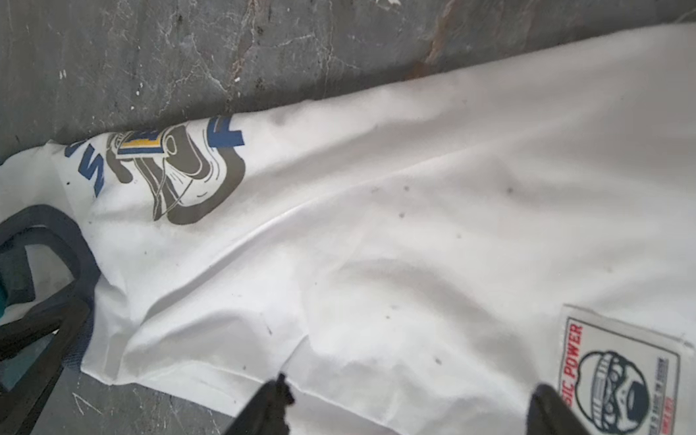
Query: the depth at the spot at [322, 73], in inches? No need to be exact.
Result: Approx. 8 in
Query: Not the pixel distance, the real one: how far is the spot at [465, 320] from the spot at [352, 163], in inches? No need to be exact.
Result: Approx. 3 in
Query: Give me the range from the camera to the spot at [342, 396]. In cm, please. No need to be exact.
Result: Approx. 22 cm
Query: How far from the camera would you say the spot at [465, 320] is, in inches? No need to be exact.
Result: Approx. 7 in
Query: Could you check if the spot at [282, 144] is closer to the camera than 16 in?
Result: Yes
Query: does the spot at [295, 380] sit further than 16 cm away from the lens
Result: Yes
